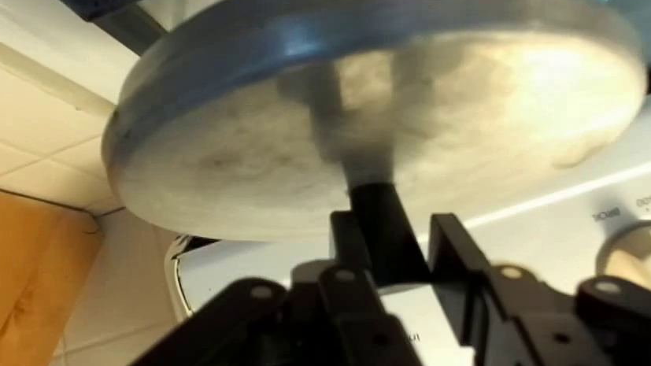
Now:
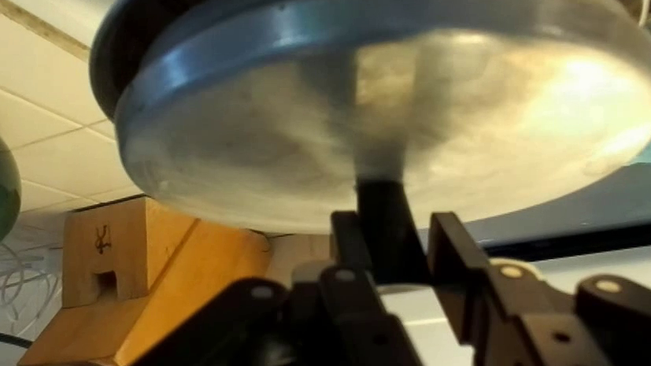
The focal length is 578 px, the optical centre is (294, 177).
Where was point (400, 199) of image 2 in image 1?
moved
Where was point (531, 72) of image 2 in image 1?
moved
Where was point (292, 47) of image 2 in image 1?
moved
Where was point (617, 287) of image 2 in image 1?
on the gripper
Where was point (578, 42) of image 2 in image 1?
moved
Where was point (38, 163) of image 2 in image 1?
out of view
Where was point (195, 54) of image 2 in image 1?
moved
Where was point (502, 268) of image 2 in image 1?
on the gripper
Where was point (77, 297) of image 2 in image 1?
out of view
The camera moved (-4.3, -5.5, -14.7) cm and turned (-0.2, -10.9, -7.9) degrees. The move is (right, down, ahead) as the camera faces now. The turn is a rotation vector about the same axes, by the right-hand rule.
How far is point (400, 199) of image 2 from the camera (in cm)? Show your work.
In image 1: it moved, so can't triangulate
Depth by eye ≈ 16.1 cm
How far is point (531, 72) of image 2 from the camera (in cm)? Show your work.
In image 1: it moved, so can't triangulate
Depth by eye ≈ 11.8 cm
